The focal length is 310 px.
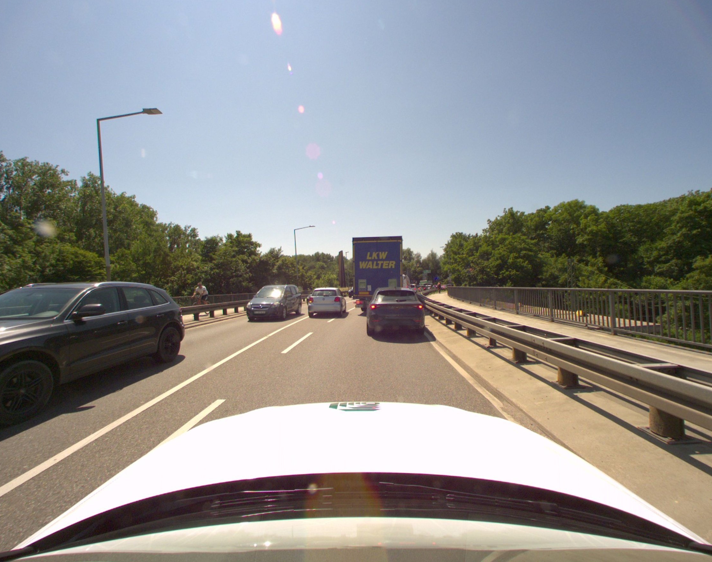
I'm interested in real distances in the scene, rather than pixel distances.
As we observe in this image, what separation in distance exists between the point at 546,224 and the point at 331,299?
6868 centimetres

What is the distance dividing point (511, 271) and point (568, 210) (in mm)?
30116

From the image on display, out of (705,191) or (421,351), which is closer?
(421,351)

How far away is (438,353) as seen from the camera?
673 centimetres

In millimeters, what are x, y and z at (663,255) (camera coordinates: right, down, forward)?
(50979, -4159, 52770)

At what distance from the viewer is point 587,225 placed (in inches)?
2201

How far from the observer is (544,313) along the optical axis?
9.66 metres

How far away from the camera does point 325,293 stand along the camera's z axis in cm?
1497

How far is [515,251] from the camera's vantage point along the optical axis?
2039 inches

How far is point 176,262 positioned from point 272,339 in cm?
4193

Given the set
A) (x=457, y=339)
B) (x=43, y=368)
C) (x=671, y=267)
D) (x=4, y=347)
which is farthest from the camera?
(x=671, y=267)

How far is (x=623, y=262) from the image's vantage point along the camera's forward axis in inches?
2410

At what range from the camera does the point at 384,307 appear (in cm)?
872

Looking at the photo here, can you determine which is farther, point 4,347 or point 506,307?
point 506,307

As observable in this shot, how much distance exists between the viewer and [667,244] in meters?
52.3

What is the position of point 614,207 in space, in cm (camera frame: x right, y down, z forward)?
(5200, -1457, 6388)

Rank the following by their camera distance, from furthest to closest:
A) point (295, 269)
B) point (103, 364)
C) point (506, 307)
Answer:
point (295, 269), point (506, 307), point (103, 364)

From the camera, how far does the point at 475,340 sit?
7.30 m

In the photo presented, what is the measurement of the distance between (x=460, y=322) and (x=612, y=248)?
74.7 m

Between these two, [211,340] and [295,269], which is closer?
[211,340]

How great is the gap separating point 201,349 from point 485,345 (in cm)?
661

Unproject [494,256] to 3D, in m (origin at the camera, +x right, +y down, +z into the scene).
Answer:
(21.26, -3.73, 48.52)

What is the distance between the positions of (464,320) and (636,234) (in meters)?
71.2
